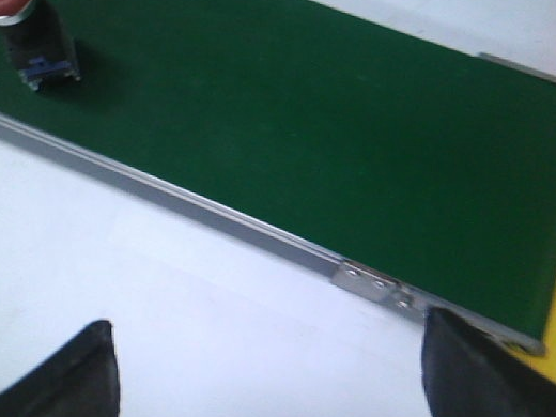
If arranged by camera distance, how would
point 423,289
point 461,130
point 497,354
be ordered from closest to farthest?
point 497,354, point 423,289, point 461,130

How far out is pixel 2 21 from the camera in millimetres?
258

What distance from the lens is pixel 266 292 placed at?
35.1 centimetres

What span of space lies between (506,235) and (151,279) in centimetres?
22.1

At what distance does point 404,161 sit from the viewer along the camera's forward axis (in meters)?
0.305

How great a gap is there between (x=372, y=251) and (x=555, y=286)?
9.7 centimetres

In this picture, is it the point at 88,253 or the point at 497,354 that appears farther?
the point at 88,253

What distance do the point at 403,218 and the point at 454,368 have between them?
0.201 m

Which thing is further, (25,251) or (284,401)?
(25,251)

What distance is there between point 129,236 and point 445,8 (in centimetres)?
29.8

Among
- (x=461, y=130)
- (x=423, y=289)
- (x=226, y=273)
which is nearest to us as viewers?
(x=423, y=289)

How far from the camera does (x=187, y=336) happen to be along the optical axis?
0.341m

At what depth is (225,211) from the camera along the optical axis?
0.996 ft

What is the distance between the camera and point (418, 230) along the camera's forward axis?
0.960 ft

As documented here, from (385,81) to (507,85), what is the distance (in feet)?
0.236

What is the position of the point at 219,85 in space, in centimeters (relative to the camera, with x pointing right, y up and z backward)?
(-3.5, 7.5, -32.0)

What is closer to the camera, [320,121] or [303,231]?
[303,231]

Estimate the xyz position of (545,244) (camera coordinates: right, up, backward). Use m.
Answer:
(0.145, -0.019, -0.290)

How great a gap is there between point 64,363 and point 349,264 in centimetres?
21.0

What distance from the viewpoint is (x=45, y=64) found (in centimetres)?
29.5

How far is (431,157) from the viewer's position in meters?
0.306

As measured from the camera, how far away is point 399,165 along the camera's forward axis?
30.4cm

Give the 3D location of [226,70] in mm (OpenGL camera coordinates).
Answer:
(-32, 85, -323)
